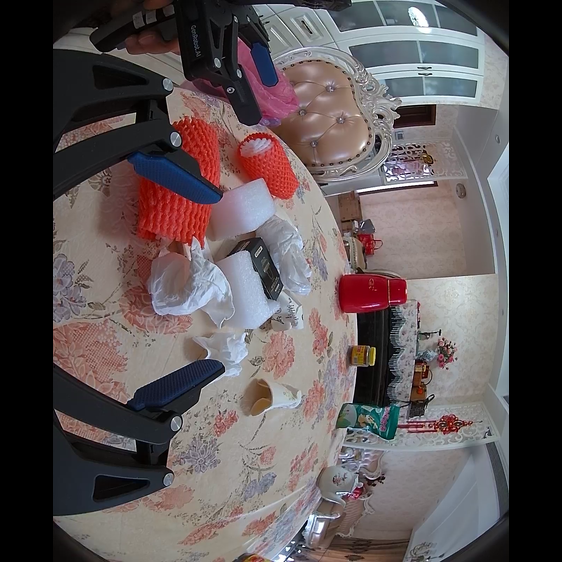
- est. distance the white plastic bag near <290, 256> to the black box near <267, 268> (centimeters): 3.8
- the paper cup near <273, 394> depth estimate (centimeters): 28.6
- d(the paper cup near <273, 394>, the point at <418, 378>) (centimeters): 264.5
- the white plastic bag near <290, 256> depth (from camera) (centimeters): 29.7
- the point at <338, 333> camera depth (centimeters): 69.7
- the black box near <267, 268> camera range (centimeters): 28.7
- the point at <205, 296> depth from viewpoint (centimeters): 16.8
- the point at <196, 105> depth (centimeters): 21.9
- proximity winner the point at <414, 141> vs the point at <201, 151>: point at <201, 151>
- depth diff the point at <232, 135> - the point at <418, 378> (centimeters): -174.3
